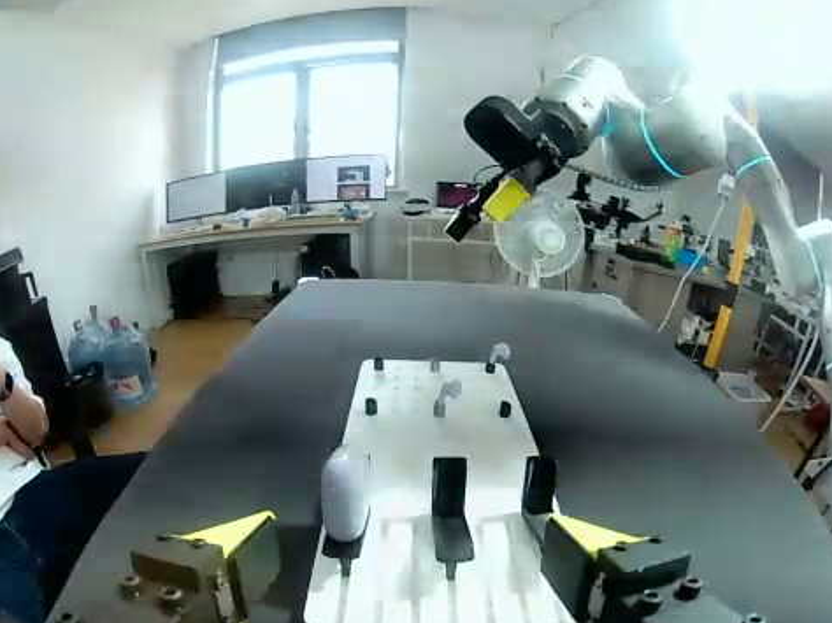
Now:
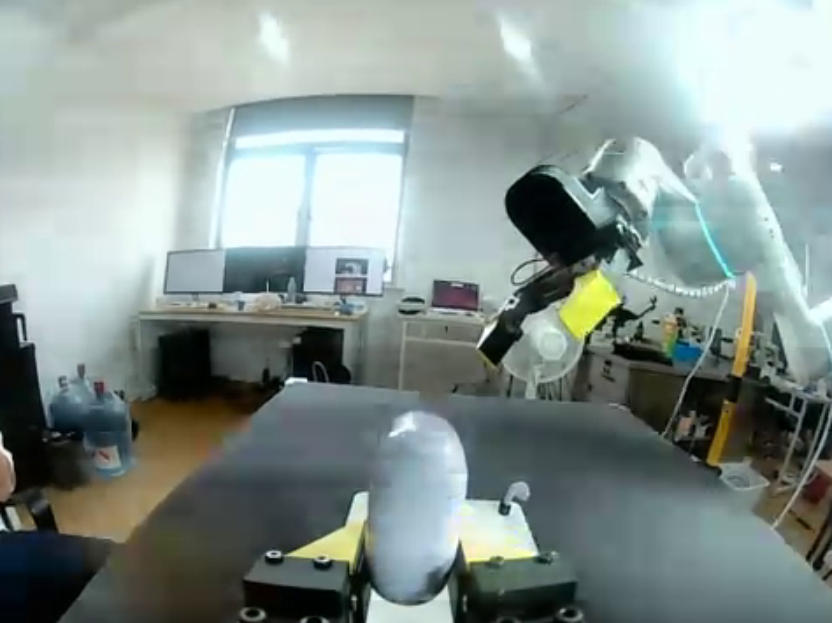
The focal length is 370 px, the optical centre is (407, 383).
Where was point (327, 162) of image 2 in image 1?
[321, 76]
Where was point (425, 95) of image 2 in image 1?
[418, 6]
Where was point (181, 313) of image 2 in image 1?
[186, 238]
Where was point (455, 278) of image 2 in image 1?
[458, 179]
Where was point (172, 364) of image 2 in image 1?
[183, 288]
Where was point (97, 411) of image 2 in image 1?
[114, 346]
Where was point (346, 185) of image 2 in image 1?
[342, 96]
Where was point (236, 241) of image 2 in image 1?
[234, 162]
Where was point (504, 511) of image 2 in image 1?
[490, 370]
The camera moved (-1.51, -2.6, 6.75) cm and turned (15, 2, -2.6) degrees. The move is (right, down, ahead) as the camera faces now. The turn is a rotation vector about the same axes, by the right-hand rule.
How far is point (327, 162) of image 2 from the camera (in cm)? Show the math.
Match in image 1: (321, 76)
Lens distortion: too large to triangulate
Depth by eye ≈ 259.4 cm
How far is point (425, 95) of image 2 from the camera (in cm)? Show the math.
Match in image 1: (418, 6)
Lens distortion: too large to triangulate
Depth by eye ≈ 229.1 cm
